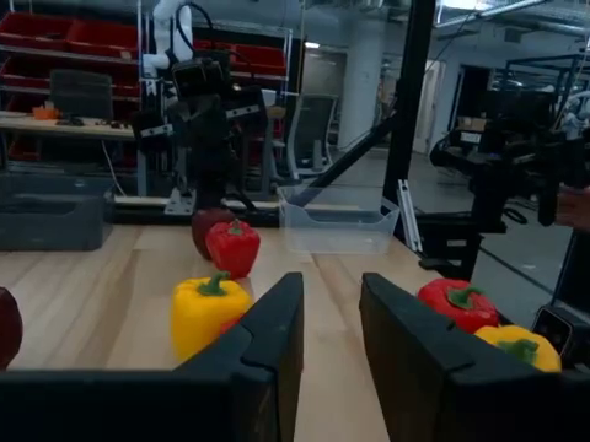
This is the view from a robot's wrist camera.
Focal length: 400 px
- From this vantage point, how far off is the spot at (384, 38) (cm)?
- ~464 centimeters
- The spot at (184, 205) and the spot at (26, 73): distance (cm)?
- ~342 centimeters
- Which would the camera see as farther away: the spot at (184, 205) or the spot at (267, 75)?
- the spot at (267, 75)
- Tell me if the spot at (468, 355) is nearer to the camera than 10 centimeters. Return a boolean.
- true
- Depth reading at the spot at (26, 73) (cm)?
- ~329 centimeters
